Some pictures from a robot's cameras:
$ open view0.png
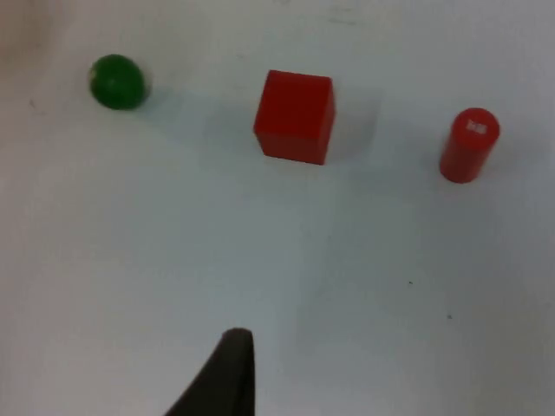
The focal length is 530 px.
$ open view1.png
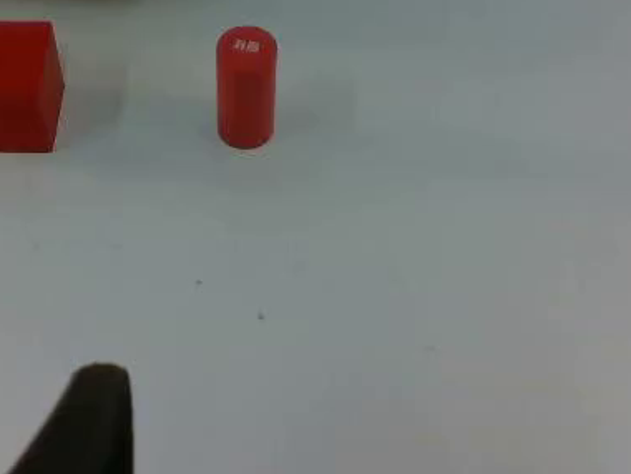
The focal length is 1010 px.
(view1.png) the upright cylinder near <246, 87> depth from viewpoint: 18.8 inches.
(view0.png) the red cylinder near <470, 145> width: 1.2 inches.
